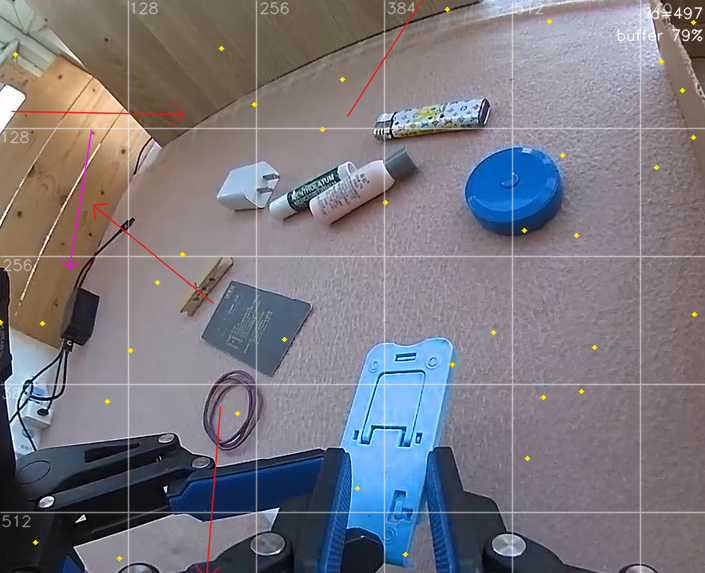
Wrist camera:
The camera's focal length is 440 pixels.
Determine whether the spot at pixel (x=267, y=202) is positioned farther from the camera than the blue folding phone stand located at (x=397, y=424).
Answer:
yes
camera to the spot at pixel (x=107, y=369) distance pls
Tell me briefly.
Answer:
Roughly 0.423 m from the viewpoint.
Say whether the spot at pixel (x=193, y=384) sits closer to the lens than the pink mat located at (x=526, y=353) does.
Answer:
no
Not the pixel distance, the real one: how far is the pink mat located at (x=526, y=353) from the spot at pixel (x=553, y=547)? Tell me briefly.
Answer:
About 0.081 m.
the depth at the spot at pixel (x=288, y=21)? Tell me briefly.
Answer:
Approximately 0.417 m.
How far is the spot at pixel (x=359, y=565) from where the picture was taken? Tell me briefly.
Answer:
Maybe 0.100 m.
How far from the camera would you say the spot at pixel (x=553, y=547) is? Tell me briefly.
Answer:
Its depth is about 0.128 m.
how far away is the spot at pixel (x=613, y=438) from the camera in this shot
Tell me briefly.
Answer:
About 0.135 m.
